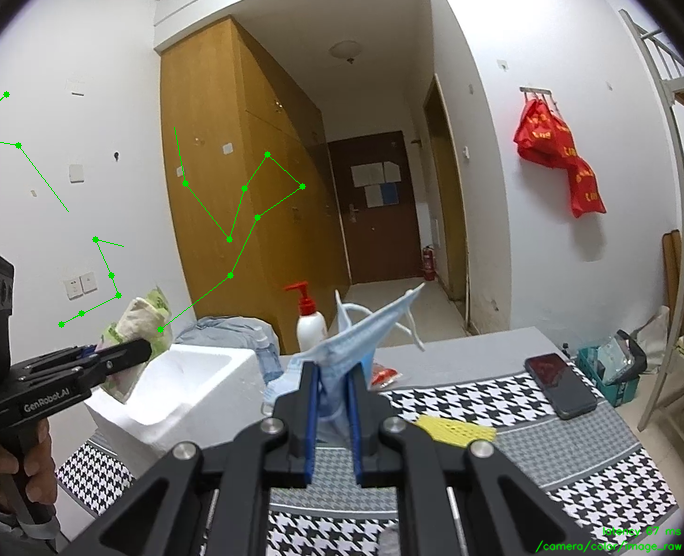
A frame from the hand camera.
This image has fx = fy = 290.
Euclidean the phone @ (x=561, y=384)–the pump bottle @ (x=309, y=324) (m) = 0.42
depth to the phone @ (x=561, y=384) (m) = 0.33
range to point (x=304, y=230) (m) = 2.31
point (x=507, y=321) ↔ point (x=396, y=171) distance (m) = 2.85
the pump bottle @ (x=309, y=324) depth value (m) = 0.44
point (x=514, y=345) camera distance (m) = 0.50
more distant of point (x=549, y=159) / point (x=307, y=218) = point (x=307, y=218)
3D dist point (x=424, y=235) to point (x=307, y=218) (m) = 1.96
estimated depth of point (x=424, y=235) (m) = 3.77
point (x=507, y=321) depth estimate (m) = 1.30
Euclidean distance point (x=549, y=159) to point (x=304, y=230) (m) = 1.84
